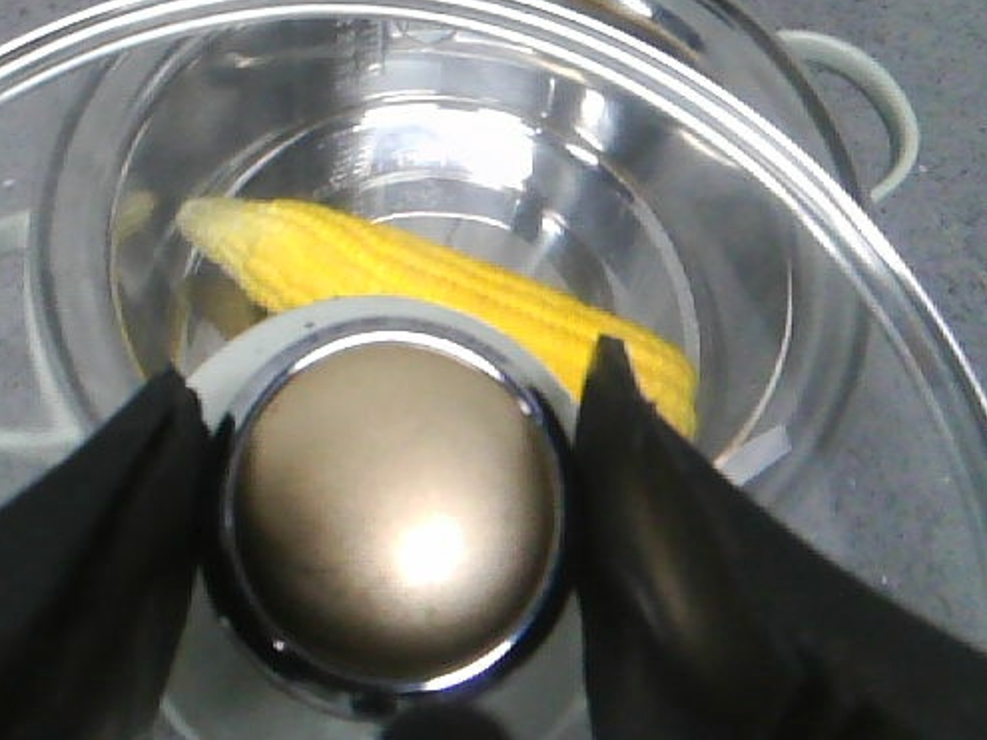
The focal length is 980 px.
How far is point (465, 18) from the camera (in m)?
0.185
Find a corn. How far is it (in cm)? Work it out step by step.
Location: (292, 252)
Opposite edges: (178, 222), (694, 378)
Size in pixels = √((694 - 178)² + (378 - 222)²) = 539 px
Physical size ≈ 17.7 cm
Distance = focal length × physical size / size in pixels = 980 × 17.7 / 539 = 32.2 cm
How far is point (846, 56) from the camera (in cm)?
33.2
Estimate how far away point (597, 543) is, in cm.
10.7
